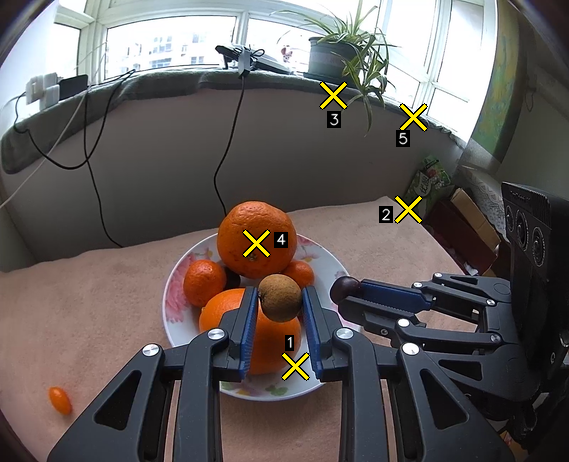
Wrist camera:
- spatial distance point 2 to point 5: 36.9 centimeters
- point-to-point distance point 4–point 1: 10.7 centimeters
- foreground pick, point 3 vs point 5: point 3
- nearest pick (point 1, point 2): point 1
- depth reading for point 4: 17.8 centimeters
